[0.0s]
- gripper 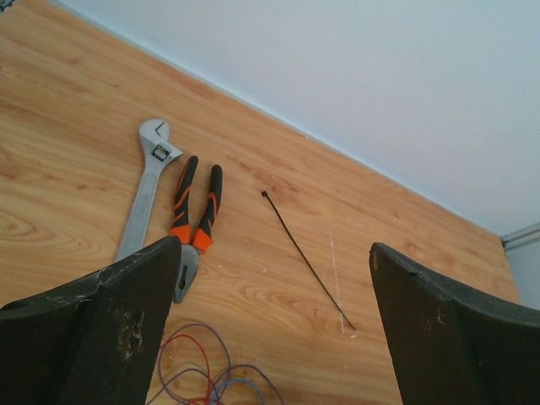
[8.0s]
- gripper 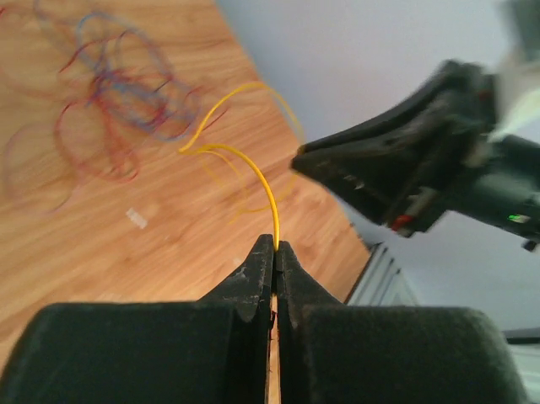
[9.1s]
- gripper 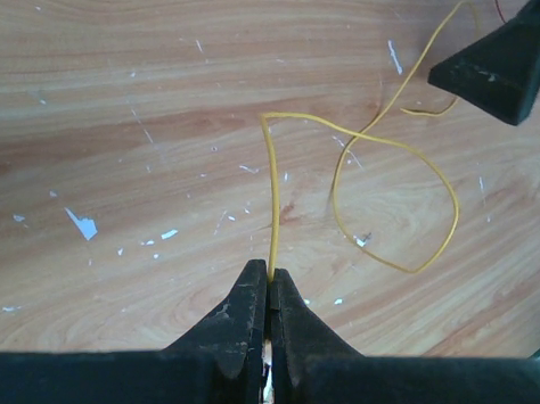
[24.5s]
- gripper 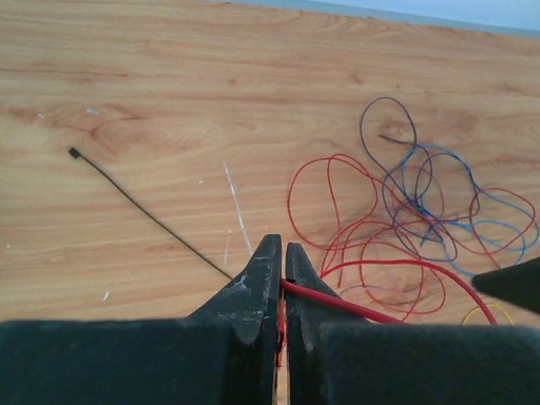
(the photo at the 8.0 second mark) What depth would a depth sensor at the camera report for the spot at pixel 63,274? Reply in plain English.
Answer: About 30.5 centimetres.
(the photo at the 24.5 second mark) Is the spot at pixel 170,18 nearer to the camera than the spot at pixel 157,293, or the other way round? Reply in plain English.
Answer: The spot at pixel 157,293 is closer.
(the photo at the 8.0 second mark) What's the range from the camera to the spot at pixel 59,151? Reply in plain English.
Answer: Approximately 34.2 centimetres.
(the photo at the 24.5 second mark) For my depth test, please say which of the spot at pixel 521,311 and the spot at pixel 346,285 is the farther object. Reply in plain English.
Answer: That's the spot at pixel 521,311.
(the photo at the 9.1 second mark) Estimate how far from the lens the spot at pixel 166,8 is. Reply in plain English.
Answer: The spot at pixel 166,8 sits about 24.0 centimetres away.
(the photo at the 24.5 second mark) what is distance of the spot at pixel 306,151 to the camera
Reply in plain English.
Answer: 42.7 centimetres from the camera.
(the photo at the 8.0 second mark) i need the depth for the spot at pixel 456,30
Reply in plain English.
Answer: Estimated at 50.9 centimetres.
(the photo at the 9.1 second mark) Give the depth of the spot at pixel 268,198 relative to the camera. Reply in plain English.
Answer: It's roughly 26.8 centimetres from the lens.
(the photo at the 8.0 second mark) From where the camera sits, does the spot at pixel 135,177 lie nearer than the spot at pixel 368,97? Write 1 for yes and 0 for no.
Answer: 1
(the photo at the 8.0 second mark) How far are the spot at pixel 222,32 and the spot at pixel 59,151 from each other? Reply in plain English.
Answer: Best guess: 39.9 centimetres.
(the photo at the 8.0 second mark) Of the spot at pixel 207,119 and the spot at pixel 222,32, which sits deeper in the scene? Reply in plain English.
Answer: The spot at pixel 222,32 is the more distant one.
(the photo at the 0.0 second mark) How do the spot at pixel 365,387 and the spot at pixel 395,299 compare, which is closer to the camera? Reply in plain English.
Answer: the spot at pixel 395,299
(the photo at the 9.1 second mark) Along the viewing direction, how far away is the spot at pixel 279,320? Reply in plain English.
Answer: Depth: 9.5 centimetres.
